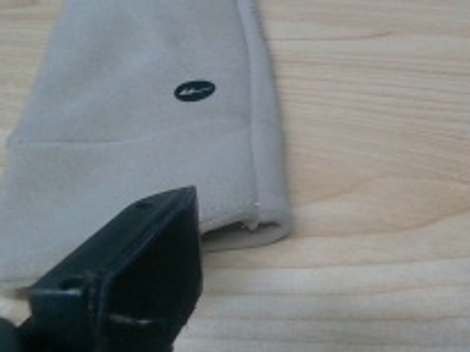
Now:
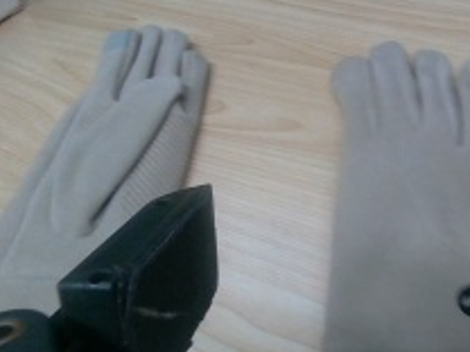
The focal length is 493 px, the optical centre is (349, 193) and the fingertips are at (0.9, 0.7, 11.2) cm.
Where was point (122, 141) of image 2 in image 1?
out of view
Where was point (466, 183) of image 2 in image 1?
[200, 11]
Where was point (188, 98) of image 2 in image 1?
out of view
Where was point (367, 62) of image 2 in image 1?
out of view
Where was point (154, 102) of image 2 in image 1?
out of view
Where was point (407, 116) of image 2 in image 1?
out of view
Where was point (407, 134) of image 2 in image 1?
out of view
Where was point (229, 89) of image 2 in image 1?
out of view
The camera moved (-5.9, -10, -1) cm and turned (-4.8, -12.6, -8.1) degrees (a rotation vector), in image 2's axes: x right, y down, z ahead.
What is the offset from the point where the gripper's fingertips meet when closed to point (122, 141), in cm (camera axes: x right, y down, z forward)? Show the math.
Match in image 1: out of view, so can't triangulate
Depth: about 27.3 cm
Right of the camera = (x - centre x) * depth / focal length = (122 - 349) * 27.3 / 493 = -12.6 cm
Down from the camera = (y - centre y) * depth / focal length = (141 - 193) * 27.3 / 493 = -2.9 cm
Offset = (right, down, depth) - fingertips = (-12.6, -2.9, 27.3) - (0.9, 0.7, 11.2) = (-13.5, -3.6, 16.1) cm
Between the fingers? no
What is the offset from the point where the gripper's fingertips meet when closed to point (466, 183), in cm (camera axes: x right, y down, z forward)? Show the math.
Match in image 1: (200, 11)
Lens distortion: small
Without the rotation = (200, 11) rotated by (4.8, 12.6, 8.1) degrees = (339, -42)
Disparity in y = -42 - 183 = -225 px
Pixels from centre = -42 - 193 = -235 px
Depth = (focal length * move down - pixels from centre * move ahead) / disparity = (493 * (-10) - (-235) * (-1)) / (-225) = (-4930 - 235) / (-225) = -5165 / (-225) = 23.0 cm
Right of the camera = (x - centre x) * depth / focal length = (466 - 349) * 23.0 / 493 = 5.5 cm
Down from the camera = (y - centre y) * depth / focal length = (183 - 193) * 23.0 / 493 = -0.5 cm
Offset = (right, down, depth) - fingertips = (5.5, -0.5, 23.0) - (0.9, 0.7, 11.2) = (4.6, -1.2, 11.8) cm
Between the fingers? no
